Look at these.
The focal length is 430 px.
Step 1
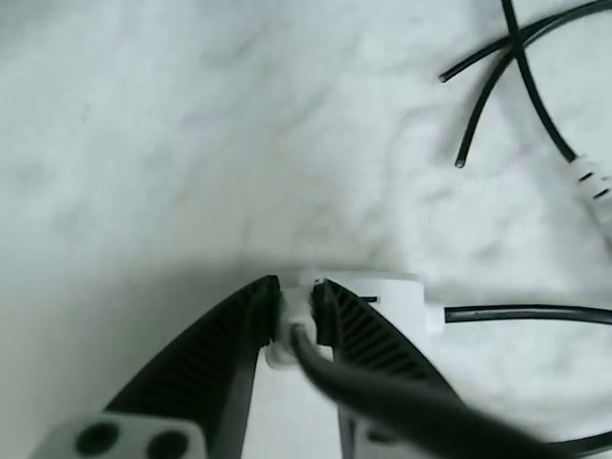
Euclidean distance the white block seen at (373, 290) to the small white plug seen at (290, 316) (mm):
32
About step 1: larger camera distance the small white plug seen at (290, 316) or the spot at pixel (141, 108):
spot at pixel (141, 108)
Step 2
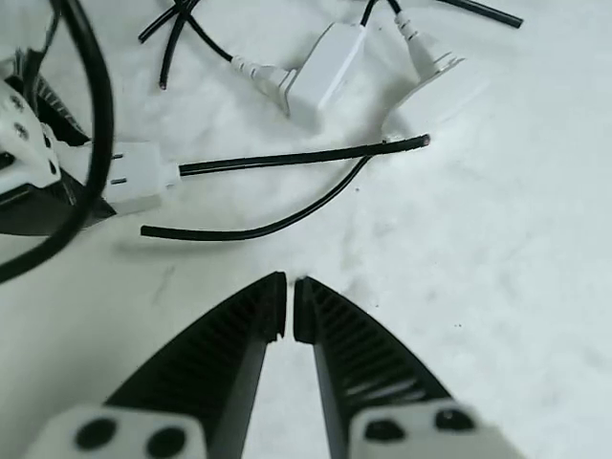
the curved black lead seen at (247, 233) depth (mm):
207
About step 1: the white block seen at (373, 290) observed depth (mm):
142
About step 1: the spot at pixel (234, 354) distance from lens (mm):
100
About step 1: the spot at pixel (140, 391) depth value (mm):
89
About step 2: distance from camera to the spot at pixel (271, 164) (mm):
221
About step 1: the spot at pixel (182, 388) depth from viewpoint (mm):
89
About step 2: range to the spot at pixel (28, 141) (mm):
124
